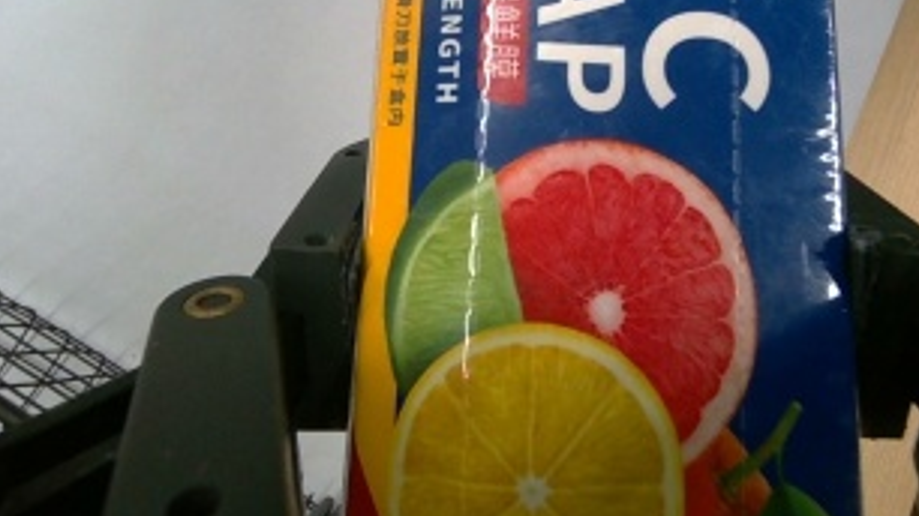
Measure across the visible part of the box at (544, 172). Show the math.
Actual size ≈ 5.7 cm
Endpoints: (370, 172), (839, 172)
Apparent size = 839 − 370 = 469 px
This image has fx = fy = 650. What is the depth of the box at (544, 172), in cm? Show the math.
Depth = focal length × actual size / apparent size = 650 × 5.7 / 469 = 7.9 cm
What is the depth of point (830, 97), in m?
0.081
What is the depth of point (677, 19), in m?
0.082
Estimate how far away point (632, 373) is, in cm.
7.3
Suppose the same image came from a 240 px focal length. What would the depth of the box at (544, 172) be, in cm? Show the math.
Depth = focal length × actual size / apparent size = 240 × 5.7 / 469 = 2.9 cm
